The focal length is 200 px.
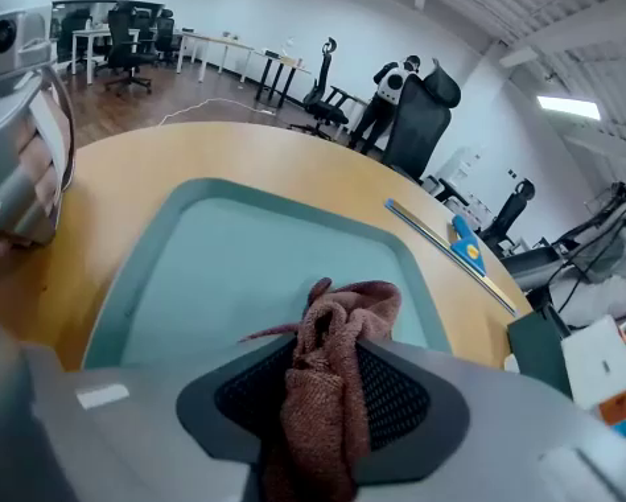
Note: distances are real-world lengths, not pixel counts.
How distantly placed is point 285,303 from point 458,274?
0.278 m

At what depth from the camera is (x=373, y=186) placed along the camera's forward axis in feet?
1.072

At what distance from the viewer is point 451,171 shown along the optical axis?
310.3 centimetres

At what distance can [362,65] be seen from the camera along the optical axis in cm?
250.6

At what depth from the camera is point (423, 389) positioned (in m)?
0.055

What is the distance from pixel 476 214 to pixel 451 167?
3.774 feet

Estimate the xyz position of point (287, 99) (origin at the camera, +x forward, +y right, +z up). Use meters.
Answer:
(3.259, -0.533, 2.901)

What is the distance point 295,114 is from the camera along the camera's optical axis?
9.728 ft

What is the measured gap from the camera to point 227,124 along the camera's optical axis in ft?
0.854

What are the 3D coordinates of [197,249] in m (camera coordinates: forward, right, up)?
(0.131, -0.081, 0.001)

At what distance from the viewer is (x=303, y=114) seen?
313.2cm

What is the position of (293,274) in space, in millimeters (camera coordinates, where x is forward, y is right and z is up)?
(151, -15, -18)

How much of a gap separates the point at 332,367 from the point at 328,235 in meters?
0.126

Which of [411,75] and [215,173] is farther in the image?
[411,75]

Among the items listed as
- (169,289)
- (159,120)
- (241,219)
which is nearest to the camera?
(169,289)

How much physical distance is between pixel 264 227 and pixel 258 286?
0.181 feet

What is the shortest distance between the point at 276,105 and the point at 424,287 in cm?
384.1

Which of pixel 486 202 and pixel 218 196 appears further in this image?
pixel 486 202

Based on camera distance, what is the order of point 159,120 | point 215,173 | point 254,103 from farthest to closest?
point 254,103
point 159,120
point 215,173

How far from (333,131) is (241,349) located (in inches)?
133.62

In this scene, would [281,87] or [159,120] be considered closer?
[159,120]

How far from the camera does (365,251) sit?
20.3 centimetres

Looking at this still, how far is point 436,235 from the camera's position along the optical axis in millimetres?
298
